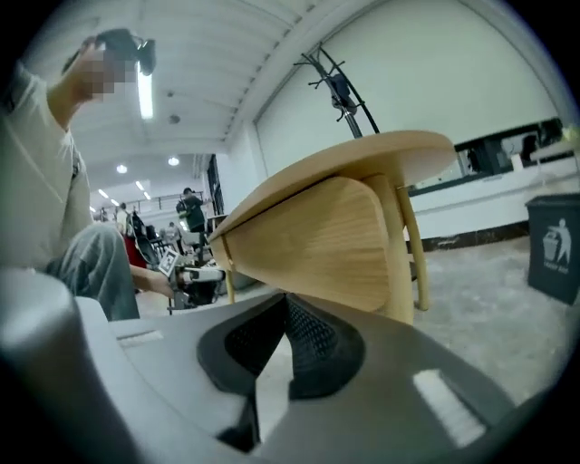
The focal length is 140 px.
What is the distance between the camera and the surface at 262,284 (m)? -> 1.04
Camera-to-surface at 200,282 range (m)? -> 0.29
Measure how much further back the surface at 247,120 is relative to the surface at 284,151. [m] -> 0.36
